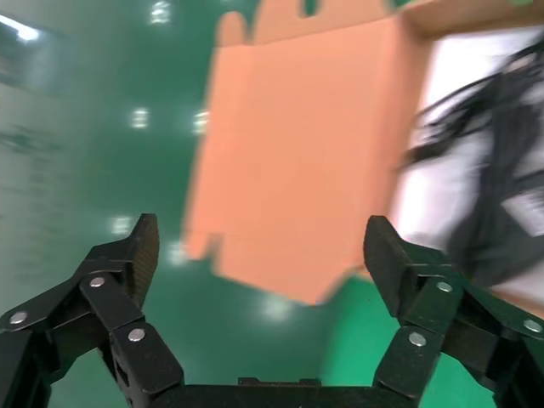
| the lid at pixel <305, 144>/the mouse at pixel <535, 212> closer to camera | the mouse |
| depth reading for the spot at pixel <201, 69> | 21.3 in |
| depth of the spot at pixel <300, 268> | 16.0 in |
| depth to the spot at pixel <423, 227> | 13.2 in |
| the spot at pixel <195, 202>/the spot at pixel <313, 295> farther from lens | the spot at pixel <195, 202> |
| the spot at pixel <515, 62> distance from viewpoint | 11.9 in |
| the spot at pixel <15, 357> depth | 3.1 in |
